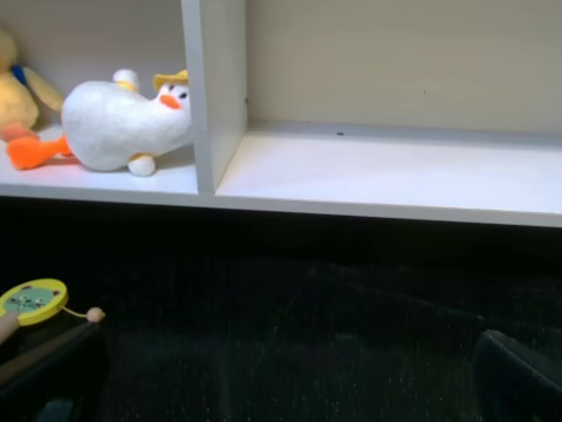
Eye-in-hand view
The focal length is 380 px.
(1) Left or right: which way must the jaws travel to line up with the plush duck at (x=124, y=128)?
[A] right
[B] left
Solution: B
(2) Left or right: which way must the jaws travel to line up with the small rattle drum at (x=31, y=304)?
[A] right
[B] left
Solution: B
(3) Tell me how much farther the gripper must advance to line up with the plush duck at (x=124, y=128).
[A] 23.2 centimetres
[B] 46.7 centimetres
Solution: A
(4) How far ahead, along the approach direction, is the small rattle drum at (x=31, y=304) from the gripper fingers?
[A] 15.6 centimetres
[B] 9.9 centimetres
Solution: A
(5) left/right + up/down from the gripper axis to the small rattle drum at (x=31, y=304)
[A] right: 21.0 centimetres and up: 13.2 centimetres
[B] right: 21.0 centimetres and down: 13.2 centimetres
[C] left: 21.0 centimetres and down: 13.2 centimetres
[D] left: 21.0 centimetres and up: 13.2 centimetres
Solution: C
